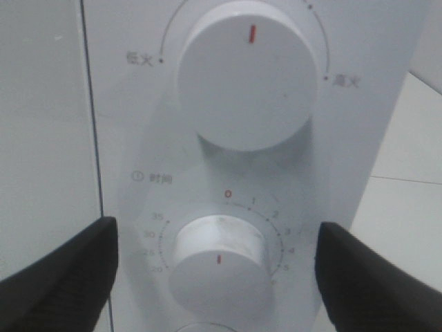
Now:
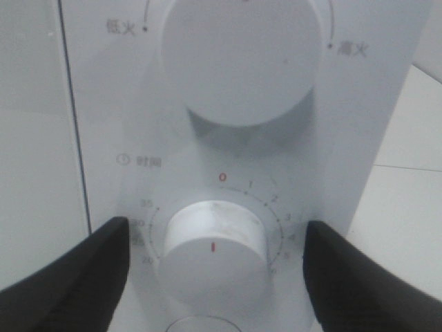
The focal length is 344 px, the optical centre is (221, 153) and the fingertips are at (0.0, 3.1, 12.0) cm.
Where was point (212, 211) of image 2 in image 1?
[218, 225]
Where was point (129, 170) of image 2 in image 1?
[143, 186]
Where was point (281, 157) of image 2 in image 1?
[282, 177]
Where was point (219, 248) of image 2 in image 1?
[224, 261]
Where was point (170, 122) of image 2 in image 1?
[181, 143]
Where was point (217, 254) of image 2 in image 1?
[222, 266]
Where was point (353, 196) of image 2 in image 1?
[349, 212]
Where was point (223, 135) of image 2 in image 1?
[229, 157]
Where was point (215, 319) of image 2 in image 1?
[219, 327]
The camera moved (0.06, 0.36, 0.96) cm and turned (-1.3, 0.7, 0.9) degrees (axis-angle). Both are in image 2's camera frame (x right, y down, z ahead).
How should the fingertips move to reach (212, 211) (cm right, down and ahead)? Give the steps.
Same point in image 1: (218, 225)
Lens distortion: small
Without the rotation = (218, 225) rotated by (1.3, -0.7, -0.9) degrees = (215, 217)
Disparity in y = 217 − 211 = 6 px, too small to triangulate
Depth by eye ≈ 11.1 cm
Right of the camera = (x − centre x) × depth / focal length = (212 − 221) × 11.1 / 344 = -0.3 cm
Down from the camera = (y − centre y) × depth / focal length = (211 − 153) × 11.1 / 344 = 1.9 cm
Offset = (right, down, depth) − fingertips = (-0.3, 1.9, 11.1) − (0.0, 3.1, 12.0) = (-0.3, -1.2, -0.9) cm
Is that point where the fingertips would close? maybe
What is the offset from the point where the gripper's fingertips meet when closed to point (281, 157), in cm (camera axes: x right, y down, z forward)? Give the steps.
Same point in image 1: (282, 177)
Lens distortion: small
Without the rotation = (282, 177) rotated by (1.3, -0.7, -0.9) degrees = (278, 168)
Disparity in y = 168 − 157 = 11 px
Pixels from centre = 168 − 153 = 15 px
Depth = (focal length × move down − pixels from centre × move ahead) / disparity = (344 × 0.36 − 15 × 0.96) / 11 = (123.84 − 14.4) / 11 = 109.44 / 11 = 9.9 cm
Right of the camera = (x − centre x) × depth / focal length = (281 − 221) × 9.9 / 344 = 1.7 cm
Down from the camera = (y − centre y) × depth / focal length = (157 − 153) × 9.9 / 344 = 0.1 cm
Offset = (right, down, depth) − fingertips = (1.7, 0.1, 9.9) − (0.0, 3.1, 12.0) = (1.7, -3.0, -2.1) cm
Is that point where the fingertips would close? no
